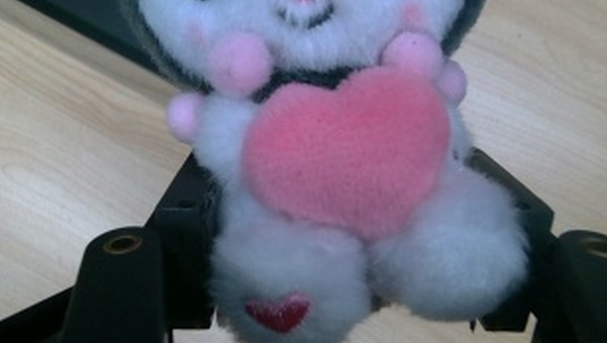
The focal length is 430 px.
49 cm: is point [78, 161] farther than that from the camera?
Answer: no
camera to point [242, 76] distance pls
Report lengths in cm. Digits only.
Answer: 7.9
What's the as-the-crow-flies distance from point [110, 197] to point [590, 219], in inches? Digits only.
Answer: 11.7
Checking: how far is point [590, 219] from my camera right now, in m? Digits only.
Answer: 0.270
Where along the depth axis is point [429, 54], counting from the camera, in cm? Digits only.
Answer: 8.0
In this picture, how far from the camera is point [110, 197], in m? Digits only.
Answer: 0.261
